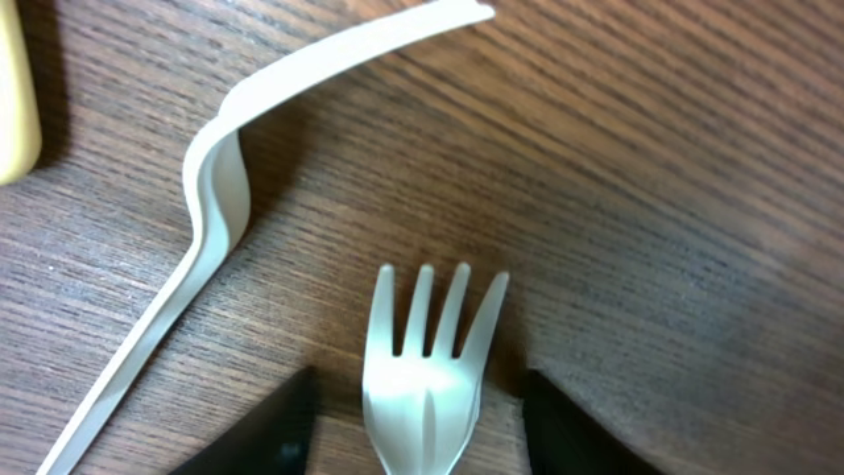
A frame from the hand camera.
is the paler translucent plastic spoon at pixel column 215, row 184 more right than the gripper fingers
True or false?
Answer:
false
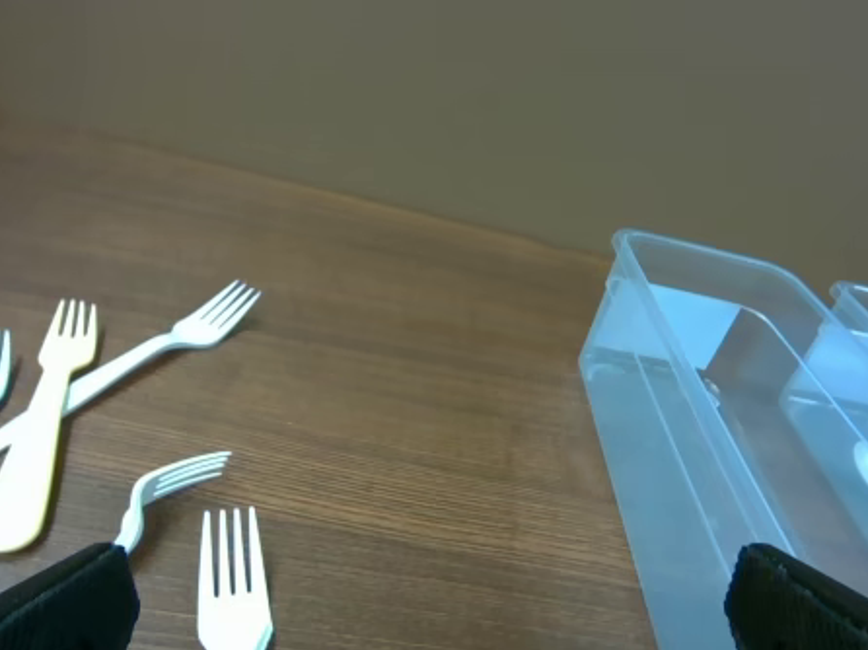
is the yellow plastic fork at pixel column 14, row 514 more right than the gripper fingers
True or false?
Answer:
false
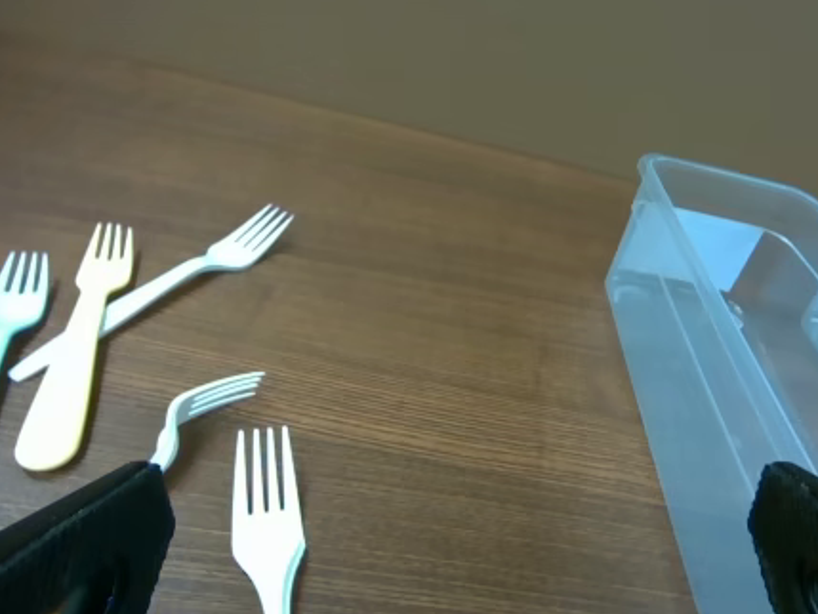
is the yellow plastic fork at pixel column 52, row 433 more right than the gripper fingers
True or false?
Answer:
false
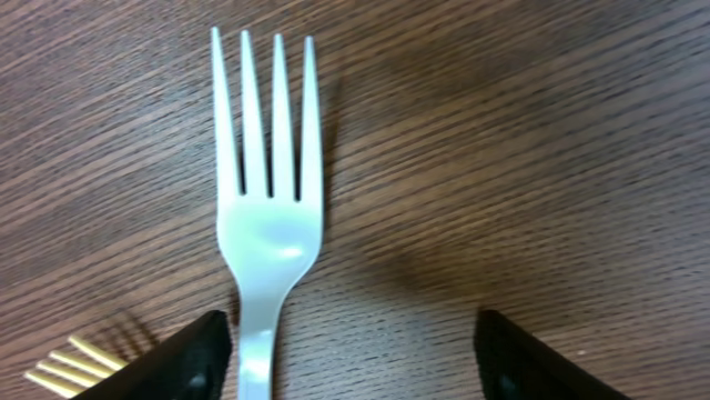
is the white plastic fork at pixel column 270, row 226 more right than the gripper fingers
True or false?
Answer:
false
